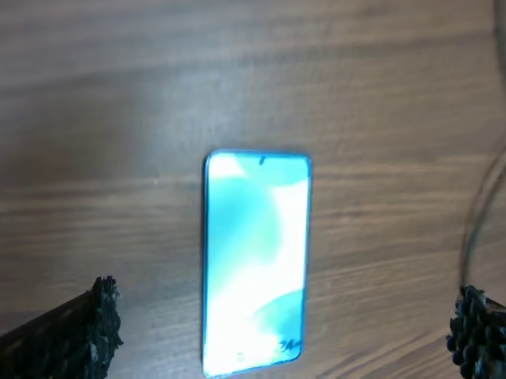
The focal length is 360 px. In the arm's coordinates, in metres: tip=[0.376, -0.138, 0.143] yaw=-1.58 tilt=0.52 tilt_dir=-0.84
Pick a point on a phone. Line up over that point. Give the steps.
Phone: at (256, 181)
Going straight down, the gripper lands at: (197, 205)
Error right in the picture ≈ 0.040 m
Error up in the picture ≈ 0.015 m
Picture right, in the arm's axes = (cos(yaw), sin(yaw)) = (cos(-1.58), sin(-1.58)) = (-0.009, -1.000)
Picture up, in the arm's axes = (-sin(yaw), cos(yaw)) = (1.000, -0.009)
Move = error right × picture right + error up × picture up = 0.040 × (-0.009, -1.000) + 0.015 × (1.000, -0.009) = (0.015, -0.040) m
New position = tip + move = (0.376, -0.138) + (0.015, -0.040) = (0.391, -0.178) m
Distance to move = √(0.015² + (-0.040)²) = 0.043 m
Lined up already (within 0.02 m)? 0.043 ≥ 0.02, so no
